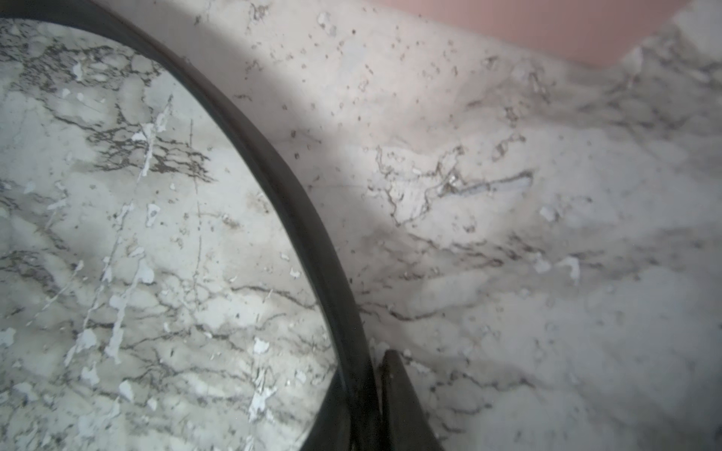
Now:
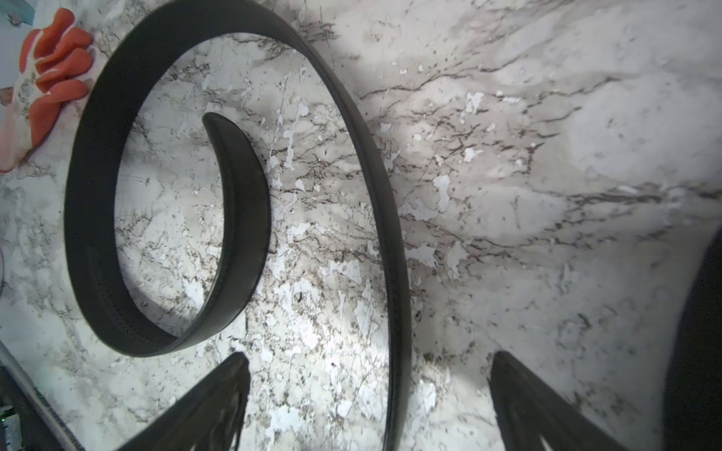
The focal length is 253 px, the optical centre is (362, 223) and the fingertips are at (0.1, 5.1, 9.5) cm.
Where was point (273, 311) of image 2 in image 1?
out of view
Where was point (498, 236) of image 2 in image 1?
out of view
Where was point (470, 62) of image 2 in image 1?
[379, 296]
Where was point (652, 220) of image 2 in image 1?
out of view
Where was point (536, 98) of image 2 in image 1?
[447, 376]
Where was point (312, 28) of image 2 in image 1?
[175, 149]
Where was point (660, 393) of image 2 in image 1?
out of view
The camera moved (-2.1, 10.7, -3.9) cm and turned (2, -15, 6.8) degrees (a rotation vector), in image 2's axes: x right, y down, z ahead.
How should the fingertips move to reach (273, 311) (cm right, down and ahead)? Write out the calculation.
In image 1: out of view, so can't triangulate
Depth by eye ≈ 17.0 cm
Right of the camera ≈ -6.0 cm
Down from the camera ≈ 5.5 cm
Offset = (right, down, depth) - fingertips = (-6.0, 5.5, 17.0) - (0.1, 5.1, 9.5) = (-6.1, 0.4, 7.5) cm
Between the fingers? no
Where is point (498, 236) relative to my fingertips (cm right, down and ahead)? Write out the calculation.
In image 1: out of view, so can't triangulate
Depth by eye ≈ 12.3 cm
Right of the camera = (x - centre x) * depth / focal length = (498 - 362) * 12.3 / 253 = 6.6 cm
Down from the camera = (y - centre y) * depth / focal length = (236 - 223) * 12.3 / 253 = 0.6 cm
Offset = (right, down, depth) - fingertips = (6.6, 0.6, 12.3) - (0.1, 5.1, 9.5) = (6.5, -4.5, 2.8) cm
Between the fingers? no
